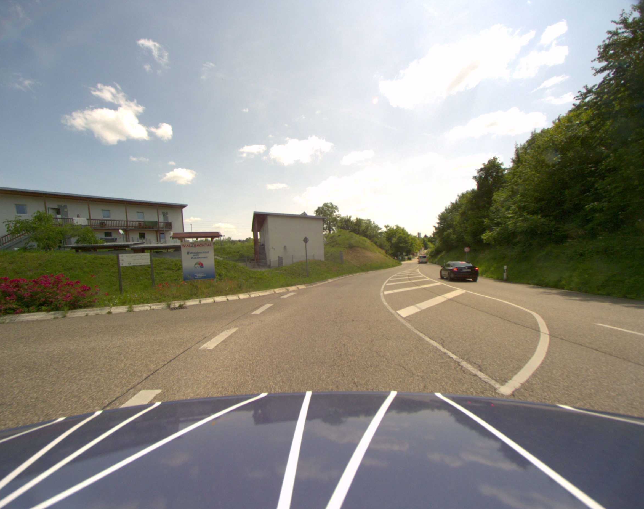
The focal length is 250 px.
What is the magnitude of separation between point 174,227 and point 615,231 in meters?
44.5

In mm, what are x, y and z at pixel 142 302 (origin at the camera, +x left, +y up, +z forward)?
(6260, -1672, 8333)

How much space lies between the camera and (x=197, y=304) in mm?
8671

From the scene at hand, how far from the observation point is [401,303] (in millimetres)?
10399

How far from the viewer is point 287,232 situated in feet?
99.3

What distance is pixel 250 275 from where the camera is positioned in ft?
48.1

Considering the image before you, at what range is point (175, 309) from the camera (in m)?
8.15

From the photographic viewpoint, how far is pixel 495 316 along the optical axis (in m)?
8.11

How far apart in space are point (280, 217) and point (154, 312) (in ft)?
75.8

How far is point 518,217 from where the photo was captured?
19.8 meters

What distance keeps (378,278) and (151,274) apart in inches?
760

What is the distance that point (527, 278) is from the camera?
56.3ft

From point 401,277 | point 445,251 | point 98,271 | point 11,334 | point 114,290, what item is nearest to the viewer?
point 11,334

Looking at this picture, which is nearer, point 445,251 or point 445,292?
point 445,292

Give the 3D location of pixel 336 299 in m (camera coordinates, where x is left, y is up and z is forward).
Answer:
(-0.64, -2.07, 11.57)

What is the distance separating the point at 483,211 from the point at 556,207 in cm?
1371

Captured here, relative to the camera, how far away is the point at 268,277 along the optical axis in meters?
15.2

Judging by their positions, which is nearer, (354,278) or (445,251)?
(354,278)

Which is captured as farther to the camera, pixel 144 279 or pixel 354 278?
pixel 354 278

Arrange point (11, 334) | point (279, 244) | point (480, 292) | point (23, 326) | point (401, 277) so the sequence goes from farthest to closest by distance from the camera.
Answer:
point (279, 244), point (401, 277), point (480, 292), point (23, 326), point (11, 334)

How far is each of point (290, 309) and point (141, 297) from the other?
17.7 ft

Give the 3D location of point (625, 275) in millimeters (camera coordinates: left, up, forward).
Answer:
(-12869, -936, 11409)

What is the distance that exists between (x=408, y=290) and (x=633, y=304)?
829 centimetres
